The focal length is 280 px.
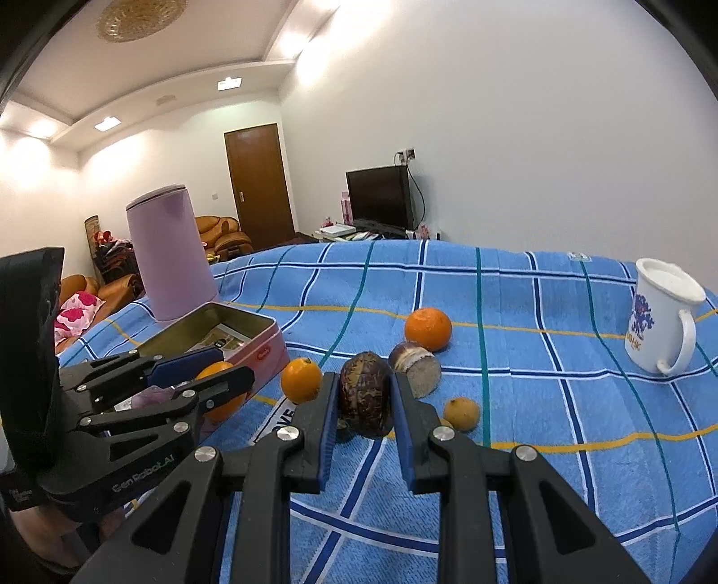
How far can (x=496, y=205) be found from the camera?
1241 mm

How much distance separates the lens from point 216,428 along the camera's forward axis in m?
0.200

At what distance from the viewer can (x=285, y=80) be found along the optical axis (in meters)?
2.943

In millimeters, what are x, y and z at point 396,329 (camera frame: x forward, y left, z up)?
(302, -38, -22)

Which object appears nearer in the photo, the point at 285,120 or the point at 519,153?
the point at 519,153

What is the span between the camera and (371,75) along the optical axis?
1.574 m

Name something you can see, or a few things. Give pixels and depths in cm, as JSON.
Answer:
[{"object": "dark brown fruit", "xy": [365, 400], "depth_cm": 10.6}]

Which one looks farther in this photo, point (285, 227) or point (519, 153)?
point (285, 227)

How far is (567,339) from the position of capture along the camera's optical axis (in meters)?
0.237

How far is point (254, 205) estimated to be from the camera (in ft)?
12.907

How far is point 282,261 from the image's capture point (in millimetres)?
441

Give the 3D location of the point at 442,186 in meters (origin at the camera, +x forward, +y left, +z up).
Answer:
(1.512, -0.490, 0.748)

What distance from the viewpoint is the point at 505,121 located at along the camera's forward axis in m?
0.970

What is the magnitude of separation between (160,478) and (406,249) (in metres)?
0.372

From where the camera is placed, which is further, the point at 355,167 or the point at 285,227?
the point at 285,227

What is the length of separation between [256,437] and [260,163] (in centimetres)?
455.8

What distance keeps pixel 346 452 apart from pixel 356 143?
8.182ft

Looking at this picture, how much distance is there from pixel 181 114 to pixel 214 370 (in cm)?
485.5
